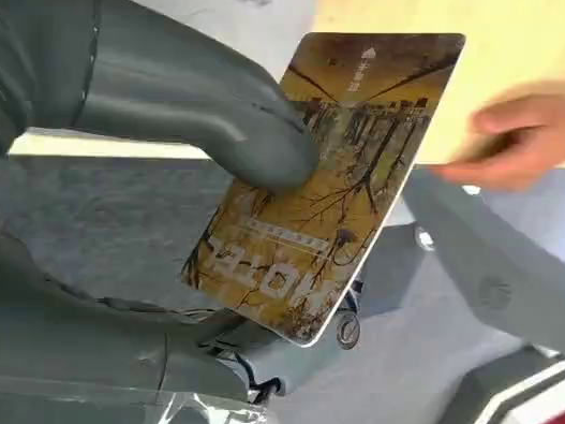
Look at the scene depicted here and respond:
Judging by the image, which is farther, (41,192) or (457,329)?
(457,329)

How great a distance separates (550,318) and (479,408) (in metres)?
2.10

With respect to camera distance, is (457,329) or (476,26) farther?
(457,329)

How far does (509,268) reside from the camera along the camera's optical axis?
3.681 feet

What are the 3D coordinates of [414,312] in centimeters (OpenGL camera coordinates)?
(61.3, -46.8, -212.3)

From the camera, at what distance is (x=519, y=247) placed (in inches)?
46.32

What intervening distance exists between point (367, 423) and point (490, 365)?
1088 millimetres

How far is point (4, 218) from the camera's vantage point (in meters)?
0.96

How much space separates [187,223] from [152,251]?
0.11 m

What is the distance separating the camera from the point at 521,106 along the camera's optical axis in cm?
34.7

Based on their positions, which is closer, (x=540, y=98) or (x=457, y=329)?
(x=540, y=98)

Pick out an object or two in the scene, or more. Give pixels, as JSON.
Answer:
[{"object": "yellow-brown card", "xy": [327, 183]}]

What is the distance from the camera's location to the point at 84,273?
3.674 feet

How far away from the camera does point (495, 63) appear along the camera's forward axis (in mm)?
326

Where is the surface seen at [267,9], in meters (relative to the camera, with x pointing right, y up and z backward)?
(-0.006, 0.085, -0.193)

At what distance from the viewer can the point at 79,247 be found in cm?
107.9

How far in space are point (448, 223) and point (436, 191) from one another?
0.10 meters

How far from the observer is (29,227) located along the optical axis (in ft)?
3.27
